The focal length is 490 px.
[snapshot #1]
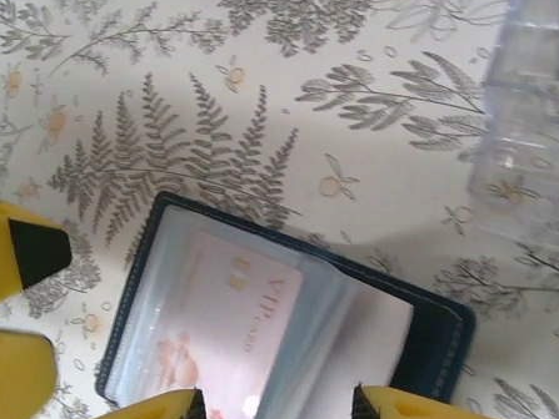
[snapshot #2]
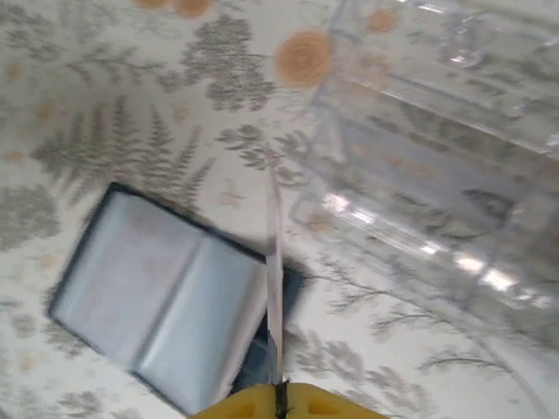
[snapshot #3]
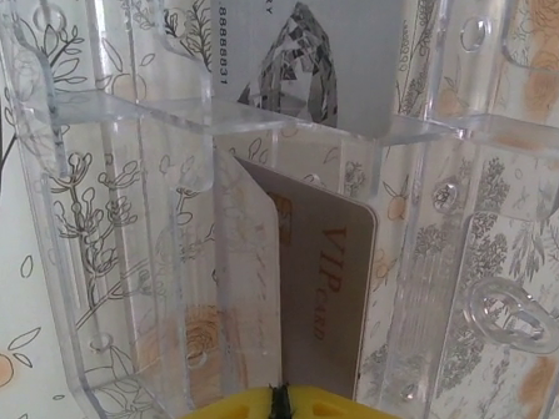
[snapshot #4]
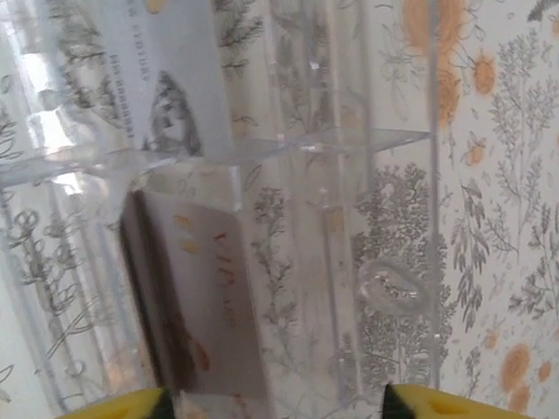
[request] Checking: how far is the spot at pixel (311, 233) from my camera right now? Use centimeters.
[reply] 23.6 centimetres
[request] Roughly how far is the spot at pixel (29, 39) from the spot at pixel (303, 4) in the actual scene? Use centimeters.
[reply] 10.9 centimetres
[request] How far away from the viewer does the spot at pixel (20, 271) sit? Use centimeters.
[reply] 16.6 centimetres
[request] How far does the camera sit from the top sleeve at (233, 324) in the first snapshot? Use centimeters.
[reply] 19.2 centimetres
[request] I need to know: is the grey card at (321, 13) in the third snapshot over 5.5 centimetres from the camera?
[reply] yes
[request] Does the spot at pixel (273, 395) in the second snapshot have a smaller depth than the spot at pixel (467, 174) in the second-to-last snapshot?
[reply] yes
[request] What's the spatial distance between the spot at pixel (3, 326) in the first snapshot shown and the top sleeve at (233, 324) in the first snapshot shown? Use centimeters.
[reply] 17.1 centimetres
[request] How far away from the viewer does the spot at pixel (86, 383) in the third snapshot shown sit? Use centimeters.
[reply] 16.2 centimetres
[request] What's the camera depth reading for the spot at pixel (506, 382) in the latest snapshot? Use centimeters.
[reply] 38.3 centimetres
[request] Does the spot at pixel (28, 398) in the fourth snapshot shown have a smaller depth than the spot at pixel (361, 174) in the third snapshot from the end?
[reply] yes
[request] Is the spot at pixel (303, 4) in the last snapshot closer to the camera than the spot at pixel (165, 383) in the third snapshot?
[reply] no
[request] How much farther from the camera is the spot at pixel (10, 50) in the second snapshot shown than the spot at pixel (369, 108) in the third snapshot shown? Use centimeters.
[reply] 32.5 centimetres
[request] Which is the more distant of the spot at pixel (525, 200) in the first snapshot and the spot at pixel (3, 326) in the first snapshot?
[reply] the spot at pixel (3, 326) in the first snapshot
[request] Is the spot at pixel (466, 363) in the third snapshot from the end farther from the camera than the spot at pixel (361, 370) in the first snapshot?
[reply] yes
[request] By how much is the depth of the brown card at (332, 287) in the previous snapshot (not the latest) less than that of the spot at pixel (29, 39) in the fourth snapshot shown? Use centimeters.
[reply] 4.7 centimetres
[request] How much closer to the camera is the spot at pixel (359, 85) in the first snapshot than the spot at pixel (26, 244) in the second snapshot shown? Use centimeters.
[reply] 15.9 centimetres
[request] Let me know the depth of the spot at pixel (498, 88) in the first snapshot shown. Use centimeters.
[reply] 17.3 centimetres
